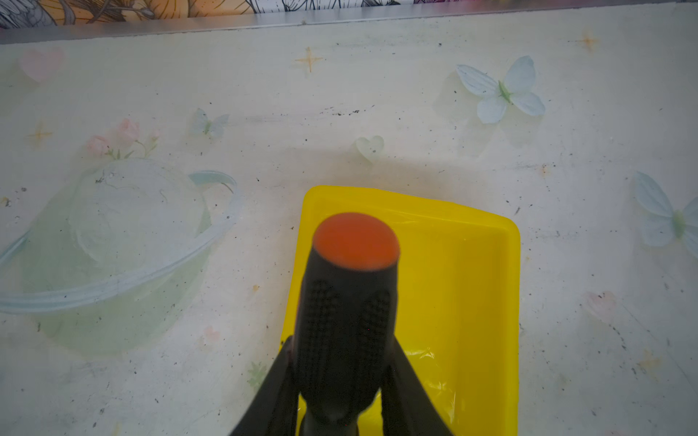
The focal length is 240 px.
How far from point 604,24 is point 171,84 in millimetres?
582

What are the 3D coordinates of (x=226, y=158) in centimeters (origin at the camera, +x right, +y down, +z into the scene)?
(-13.4, -5.7, 28.6)

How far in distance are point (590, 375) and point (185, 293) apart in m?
0.421

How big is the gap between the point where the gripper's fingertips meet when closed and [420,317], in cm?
18.4

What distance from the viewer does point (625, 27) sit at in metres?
0.336

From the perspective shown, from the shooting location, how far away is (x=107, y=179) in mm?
278

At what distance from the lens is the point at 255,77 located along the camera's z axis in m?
0.309

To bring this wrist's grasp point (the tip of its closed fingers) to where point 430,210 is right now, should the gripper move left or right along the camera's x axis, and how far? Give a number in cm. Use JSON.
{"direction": "right", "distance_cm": 7.4}

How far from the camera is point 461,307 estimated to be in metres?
0.250

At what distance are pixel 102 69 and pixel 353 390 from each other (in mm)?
440

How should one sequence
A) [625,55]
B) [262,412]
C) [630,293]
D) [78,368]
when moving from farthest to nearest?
[625,55]
[630,293]
[78,368]
[262,412]

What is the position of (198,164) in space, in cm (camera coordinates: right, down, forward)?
(-16.5, -4.9, 28.4)

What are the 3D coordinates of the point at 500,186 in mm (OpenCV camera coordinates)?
(187, -26, 286)

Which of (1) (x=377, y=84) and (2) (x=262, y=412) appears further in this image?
(1) (x=377, y=84)

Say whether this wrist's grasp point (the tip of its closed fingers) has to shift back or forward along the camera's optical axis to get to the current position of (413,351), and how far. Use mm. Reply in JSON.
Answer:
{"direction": "forward", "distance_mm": 150}

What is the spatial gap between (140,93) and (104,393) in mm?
308

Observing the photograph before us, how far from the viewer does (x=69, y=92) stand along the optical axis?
0.299 meters

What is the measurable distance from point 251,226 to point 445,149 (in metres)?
0.241

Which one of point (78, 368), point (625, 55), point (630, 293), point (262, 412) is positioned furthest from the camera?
point (625, 55)

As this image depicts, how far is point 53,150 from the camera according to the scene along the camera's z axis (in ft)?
0.930

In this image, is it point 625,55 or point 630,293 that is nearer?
point 630,293

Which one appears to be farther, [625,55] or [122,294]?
[625,55]

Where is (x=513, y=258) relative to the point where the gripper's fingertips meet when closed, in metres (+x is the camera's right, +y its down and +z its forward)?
(0.137, -0.016, 0.100)

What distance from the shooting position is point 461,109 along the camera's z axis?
1.002ft

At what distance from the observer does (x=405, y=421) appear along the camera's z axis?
6.1 centimetres

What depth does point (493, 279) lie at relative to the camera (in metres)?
0.205

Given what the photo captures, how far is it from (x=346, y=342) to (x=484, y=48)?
0.398m
